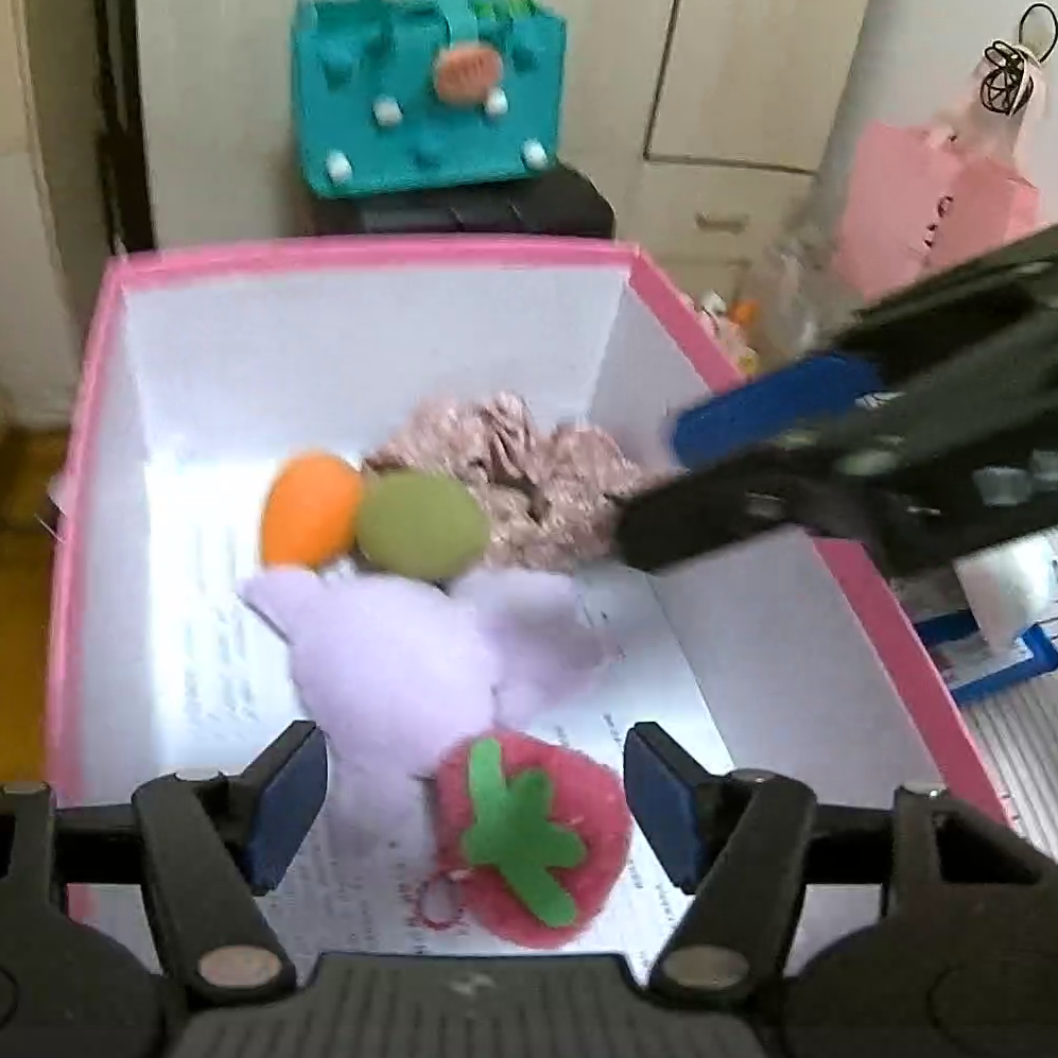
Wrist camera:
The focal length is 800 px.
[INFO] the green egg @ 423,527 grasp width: 1.8 inches.
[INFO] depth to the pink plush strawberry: 8.4 inches.
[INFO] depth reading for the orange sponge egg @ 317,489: 11.4 inches.
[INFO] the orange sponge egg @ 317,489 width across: 1.3 inches.
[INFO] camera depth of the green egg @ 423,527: 11.0 inches.
